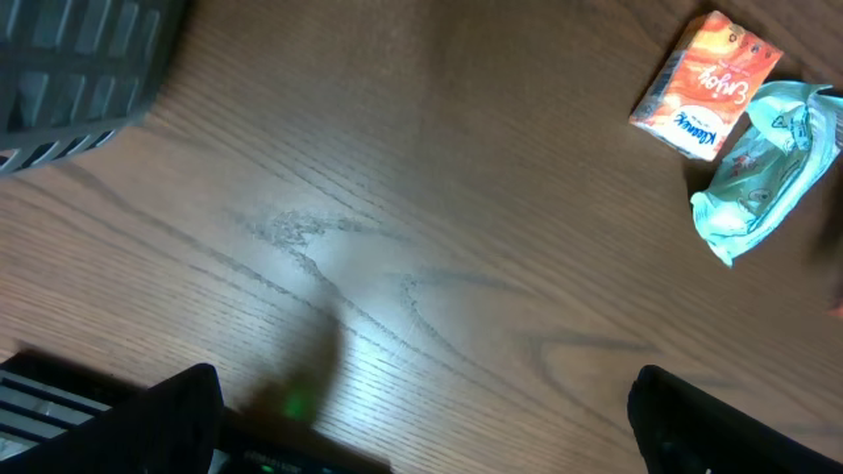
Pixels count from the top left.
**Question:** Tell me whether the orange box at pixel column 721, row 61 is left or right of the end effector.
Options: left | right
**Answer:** right

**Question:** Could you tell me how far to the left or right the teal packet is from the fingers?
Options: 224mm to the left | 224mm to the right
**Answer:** 224mm to the right

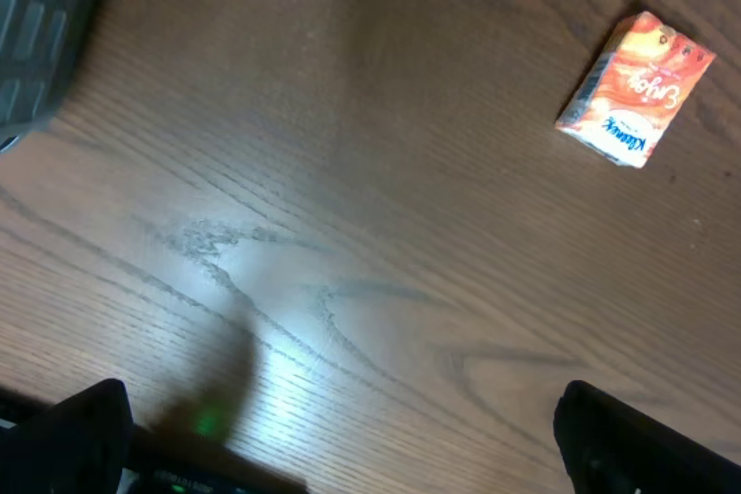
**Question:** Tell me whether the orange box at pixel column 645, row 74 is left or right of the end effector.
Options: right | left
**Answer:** right

